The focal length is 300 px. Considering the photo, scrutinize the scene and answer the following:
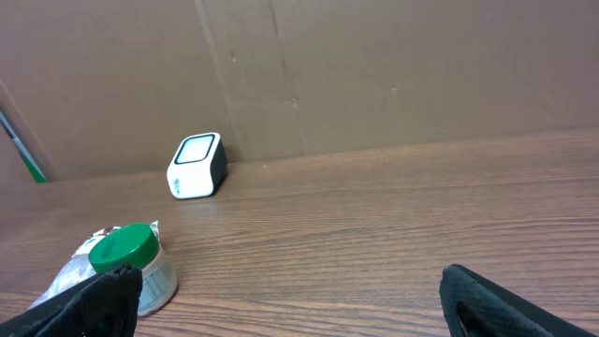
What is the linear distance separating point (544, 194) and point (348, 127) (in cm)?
33.2

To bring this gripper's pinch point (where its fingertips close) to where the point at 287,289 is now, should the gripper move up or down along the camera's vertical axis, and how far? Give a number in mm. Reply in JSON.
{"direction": "down", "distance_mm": 100}

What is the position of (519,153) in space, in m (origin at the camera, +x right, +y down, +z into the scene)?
(0.359, -0.021, 0.484)

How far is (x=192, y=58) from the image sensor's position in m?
0.621

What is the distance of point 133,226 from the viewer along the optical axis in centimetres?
35.4

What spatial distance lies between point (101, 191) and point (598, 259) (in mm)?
871

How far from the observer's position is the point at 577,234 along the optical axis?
0.318 metres

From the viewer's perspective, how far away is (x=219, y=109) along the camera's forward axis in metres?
0.661

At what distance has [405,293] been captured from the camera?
29.8 centimetres

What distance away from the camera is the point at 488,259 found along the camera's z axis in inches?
12.27

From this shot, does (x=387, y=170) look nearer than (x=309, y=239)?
No

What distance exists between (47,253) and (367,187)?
0.550 metres

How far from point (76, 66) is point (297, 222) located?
0.653 meters

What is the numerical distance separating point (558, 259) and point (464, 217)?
0.324 ft

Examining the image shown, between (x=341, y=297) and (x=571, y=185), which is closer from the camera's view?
(x=341, y=297)

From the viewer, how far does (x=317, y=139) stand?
640mm

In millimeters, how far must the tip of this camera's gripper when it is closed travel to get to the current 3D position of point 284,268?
282

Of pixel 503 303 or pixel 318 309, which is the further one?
pixel 318 309

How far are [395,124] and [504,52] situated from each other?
208mm

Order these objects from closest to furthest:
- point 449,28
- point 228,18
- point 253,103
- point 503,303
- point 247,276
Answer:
point 503,303 → point 247,276 → point 449,28 → point 228,18 → point 253,103

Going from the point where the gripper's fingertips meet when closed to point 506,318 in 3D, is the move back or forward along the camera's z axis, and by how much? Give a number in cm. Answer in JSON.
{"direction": "back", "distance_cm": 2.9}

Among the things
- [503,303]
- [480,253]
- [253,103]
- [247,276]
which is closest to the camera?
[503,303]

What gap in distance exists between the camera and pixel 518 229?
1.114ft

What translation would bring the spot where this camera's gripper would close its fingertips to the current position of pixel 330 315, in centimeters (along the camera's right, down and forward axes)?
(3.3, 10.9, 19.7)

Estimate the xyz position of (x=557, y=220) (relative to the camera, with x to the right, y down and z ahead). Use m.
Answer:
(0.296, 0.060, 0.341)

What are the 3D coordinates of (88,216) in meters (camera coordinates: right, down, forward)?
(-0.420, 0.100, 0.606)

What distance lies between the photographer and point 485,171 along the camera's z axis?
458 mm
